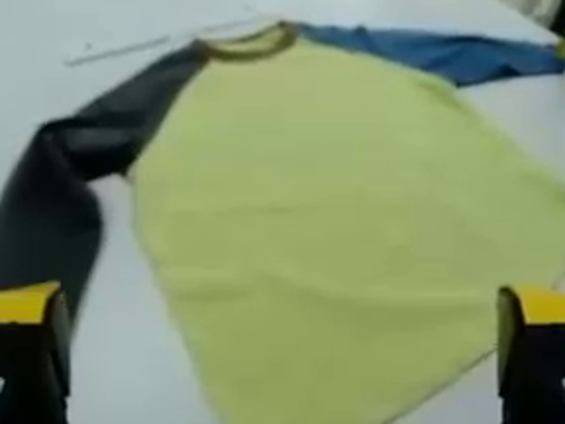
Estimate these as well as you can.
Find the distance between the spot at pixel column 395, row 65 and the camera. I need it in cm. 46
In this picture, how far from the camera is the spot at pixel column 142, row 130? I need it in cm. 36
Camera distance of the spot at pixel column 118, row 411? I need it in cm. 22
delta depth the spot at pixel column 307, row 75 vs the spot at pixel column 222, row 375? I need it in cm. 19
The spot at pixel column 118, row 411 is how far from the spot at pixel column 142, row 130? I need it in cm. 25
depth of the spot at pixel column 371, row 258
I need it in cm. 30
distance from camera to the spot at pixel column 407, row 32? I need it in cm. 51
